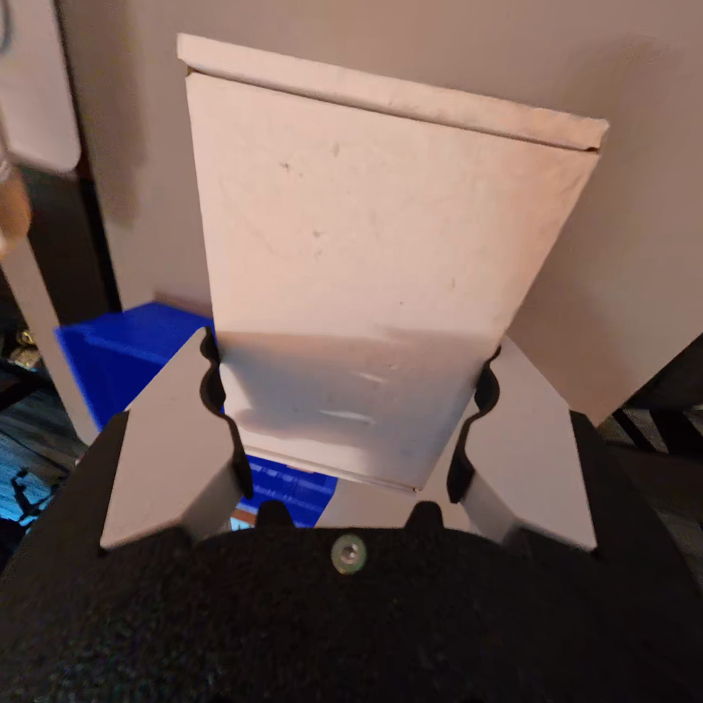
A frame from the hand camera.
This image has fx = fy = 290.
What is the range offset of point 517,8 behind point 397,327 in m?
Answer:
0.077 meters.
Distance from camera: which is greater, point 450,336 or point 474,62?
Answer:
Point 474,62.
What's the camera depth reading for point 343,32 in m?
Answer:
0.203 meters.
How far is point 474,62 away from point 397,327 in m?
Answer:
0.217 meters.
